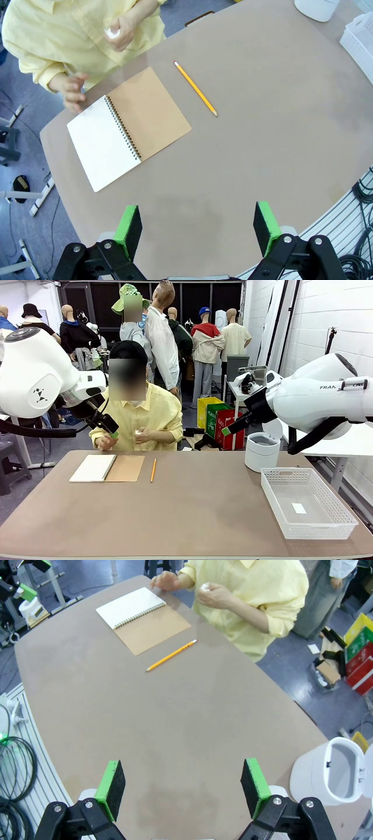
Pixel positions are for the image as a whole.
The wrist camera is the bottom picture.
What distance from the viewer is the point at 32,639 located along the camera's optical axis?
58.4cm

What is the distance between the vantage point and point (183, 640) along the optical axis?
60.5cm

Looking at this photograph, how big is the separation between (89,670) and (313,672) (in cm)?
188.5

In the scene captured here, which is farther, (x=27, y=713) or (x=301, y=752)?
(x=27, y=713)

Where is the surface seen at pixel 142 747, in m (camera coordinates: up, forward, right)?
(-0.093, 0.457, -0.098)

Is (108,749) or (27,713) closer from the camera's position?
(108,749)

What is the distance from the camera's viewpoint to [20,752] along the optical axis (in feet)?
1.785

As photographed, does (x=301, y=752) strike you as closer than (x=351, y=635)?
Yes

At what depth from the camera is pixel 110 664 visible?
0.551 meters

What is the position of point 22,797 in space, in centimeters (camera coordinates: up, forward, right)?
(-29.2, 48.1, -52.3)

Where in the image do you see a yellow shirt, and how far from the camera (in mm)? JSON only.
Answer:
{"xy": [256, 595], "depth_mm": 569}

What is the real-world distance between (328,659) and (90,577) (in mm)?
3106

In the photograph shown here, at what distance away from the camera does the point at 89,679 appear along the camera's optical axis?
0.526 m

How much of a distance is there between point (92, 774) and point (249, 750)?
0.361 m

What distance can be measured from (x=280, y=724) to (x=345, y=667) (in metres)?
1.966

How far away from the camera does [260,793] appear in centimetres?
9.9

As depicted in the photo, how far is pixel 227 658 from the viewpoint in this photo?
58.6 centimetres

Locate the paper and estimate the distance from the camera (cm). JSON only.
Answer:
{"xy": [205, 587], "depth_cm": 56.7}

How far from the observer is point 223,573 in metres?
0.572
